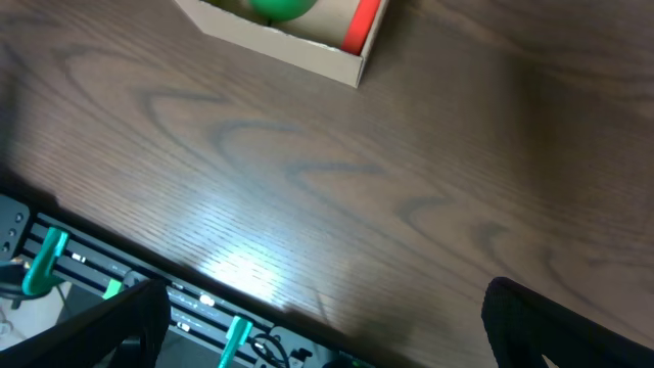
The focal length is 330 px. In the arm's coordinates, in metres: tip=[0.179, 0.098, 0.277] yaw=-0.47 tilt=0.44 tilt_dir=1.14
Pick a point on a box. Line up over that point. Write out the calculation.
Box: pixel (300, 41)
Going straight down, the gripper lands at: (330, 215)
Error right in the image ≈ -0.025 m
Error up in the image ≈ 0.160 m
Image right, in the arm's axes = (cos(yaw), sin(yaw)) = (cos(-0.47), sin(-0.47)) = (0.892, -0.453)
Image up, in the arm's axes = (-sin(yaw), cos(yaw)) = (0.453, 0.892)
Move = error right × image right + error up × image up = -0.025 × (0.892, -0.453) + 0.160 × (0.453, 0.892) = (0.050, 0.154) m
Goal = tip + move = (0.179, 0.098) + (0.050, 0.154) = (0.229, 0.252) m
Distance to move = √(0.050² + 0.154²) = 0.162 m
Lined up before moving (within 0.02 m)? 0.162 ≥ 0.02, so no
